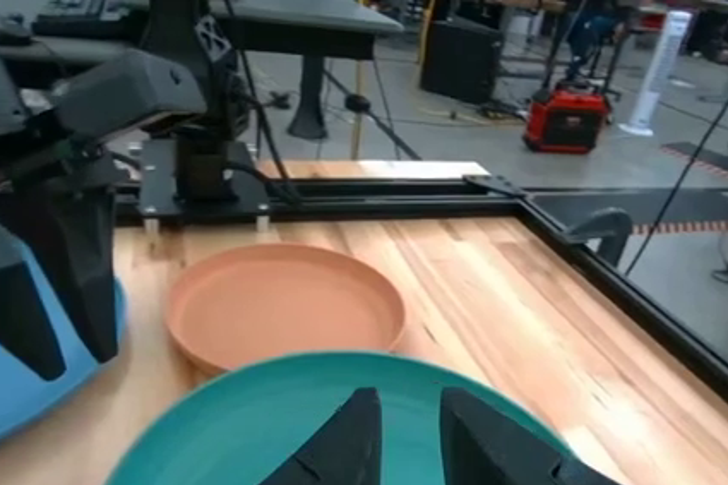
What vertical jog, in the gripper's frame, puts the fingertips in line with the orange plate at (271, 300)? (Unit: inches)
You'd move 3.9 in down.
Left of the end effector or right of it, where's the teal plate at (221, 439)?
Left, as far as I can tell.
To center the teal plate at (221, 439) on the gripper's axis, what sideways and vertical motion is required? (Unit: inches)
Move the gripper 3.7 in left and 4.9 in down.
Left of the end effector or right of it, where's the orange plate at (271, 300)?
Left, as far as I can tell.
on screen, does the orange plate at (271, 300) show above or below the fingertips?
In the frame, the orange plate at (271, 300) is above the fingertips.
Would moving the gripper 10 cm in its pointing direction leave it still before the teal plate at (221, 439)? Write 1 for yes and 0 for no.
1
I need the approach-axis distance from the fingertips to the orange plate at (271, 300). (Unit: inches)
13.5 in in the pointing direction.
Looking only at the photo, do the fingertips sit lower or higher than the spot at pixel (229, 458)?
In the photo, the fingertips appear higher than the spot at pixel (229, 458).
